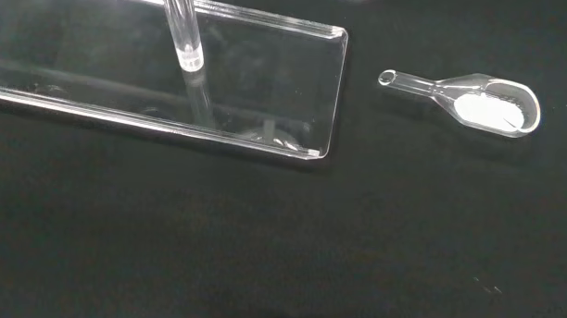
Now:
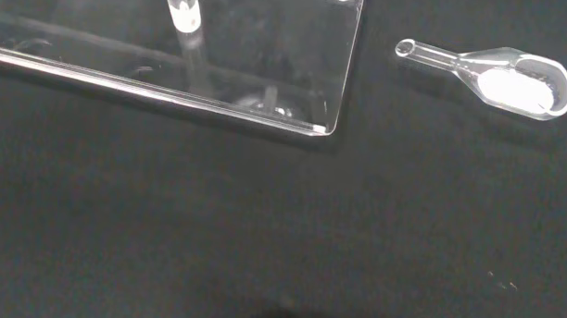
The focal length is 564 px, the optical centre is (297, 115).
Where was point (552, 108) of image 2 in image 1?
[523, 126]
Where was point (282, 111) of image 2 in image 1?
[279, 140]
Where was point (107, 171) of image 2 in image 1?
[123, 199]
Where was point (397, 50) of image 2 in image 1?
[380, 80]
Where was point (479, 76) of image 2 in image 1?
[455, 100]
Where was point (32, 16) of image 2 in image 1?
[53, 63]
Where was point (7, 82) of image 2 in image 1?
[32, 123]
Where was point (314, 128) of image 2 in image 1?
[309, 152]
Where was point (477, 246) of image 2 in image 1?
[462, 254]
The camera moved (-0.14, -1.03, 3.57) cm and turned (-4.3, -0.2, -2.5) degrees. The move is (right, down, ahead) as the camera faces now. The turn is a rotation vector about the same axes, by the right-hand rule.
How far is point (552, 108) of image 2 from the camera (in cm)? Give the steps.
Same point in image 1: (523, 126)
Lens distortion: small
Corrected for the turn = (523, 126) rotated by (4.3, 0.2, 2.5) degrees = (526, 94)
Disparity in x = 526 − 552 = -26 px
Pixels from centre = 526 − 297 = 229 px
Depth = (focal length × move right − pixels from centre × move ahead) / disparity = (564 × (-0.14) − 229 × 3.57) / (-26) = (-78.96 − 817.53) / (-26) = -896.49 / (-26) = 34.5 cm
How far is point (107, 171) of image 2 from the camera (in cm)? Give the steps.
Same point in image 1: (123, 199)
Lens distortion: small
Corrected for the turn = (123, 199) rotated by (4.3, 0.2, 2.5) degrees = (124, 149)
Disparity in y = 149 − 171 = -22 px
Pixels from centre = 149 − 115 = 34 px
Depth = (focal length × move down − pixels from centre × move ahead) / disparity = (564 × (-1.03) − 34 × 3.57) / (-22) = (-580.92 − 121.38) / (-22) = -702.3 / (-22) = 31.9 cm
